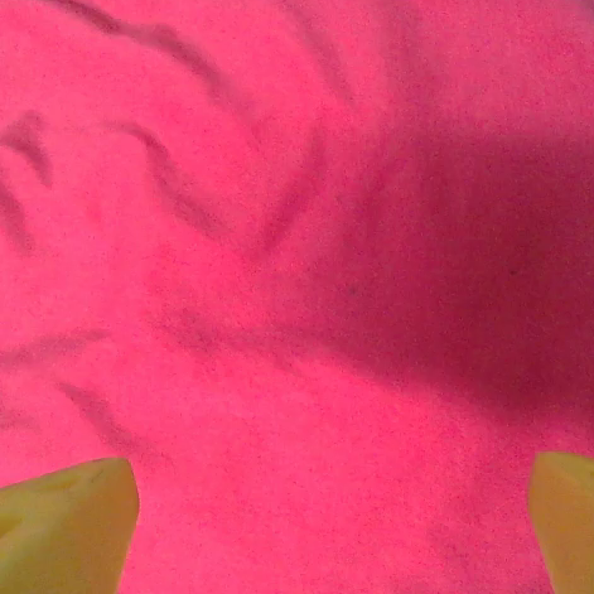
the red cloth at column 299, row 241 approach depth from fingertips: 113 millimeters.
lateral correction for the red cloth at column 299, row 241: Left.
